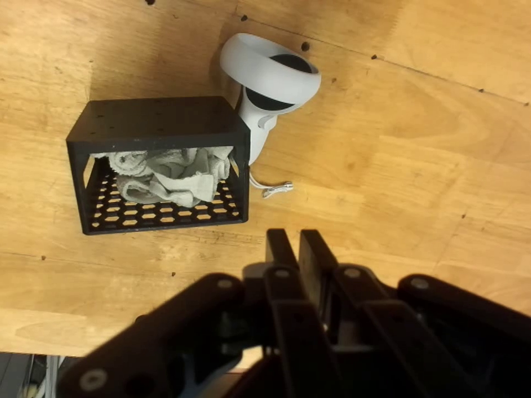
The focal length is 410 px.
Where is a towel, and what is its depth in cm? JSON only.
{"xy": [169, 174], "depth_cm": 34.3}
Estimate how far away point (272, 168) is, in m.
0.467
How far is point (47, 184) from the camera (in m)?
0.431
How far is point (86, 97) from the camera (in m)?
0.399
